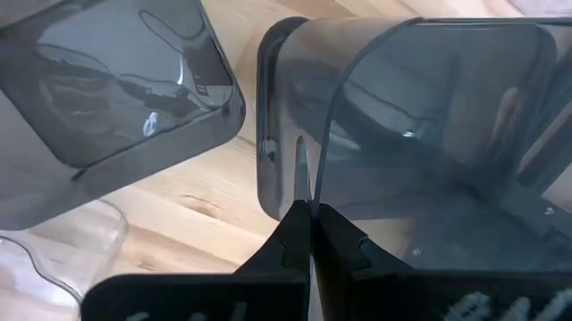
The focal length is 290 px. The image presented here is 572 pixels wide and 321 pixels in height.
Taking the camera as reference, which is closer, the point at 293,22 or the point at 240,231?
the point at 293,22

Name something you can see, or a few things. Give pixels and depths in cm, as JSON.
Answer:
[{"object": "dark grey basket", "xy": [429, 134], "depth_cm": 26.3}]

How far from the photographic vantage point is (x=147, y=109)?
0.838 feet

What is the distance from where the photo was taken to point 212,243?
0.314 m

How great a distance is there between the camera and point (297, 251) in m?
0.067

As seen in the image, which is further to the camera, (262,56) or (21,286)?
(21,286)

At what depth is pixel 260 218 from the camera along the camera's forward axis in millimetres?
308

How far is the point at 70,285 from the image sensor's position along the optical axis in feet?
1.033

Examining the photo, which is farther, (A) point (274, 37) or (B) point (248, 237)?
(B) point (248, 237)

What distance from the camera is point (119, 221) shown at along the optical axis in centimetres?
29.3

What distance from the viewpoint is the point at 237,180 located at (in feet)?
0.952

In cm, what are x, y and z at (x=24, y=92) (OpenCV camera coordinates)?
(-21.7, -5.9, 24.0)

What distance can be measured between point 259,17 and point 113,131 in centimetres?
16.4

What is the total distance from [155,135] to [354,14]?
20.6 centimetres

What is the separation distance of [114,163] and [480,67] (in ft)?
1.085

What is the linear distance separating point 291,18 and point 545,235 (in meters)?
0.271

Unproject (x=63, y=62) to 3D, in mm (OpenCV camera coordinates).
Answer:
(-180, -82, 235)

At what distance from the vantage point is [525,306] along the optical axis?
36mm
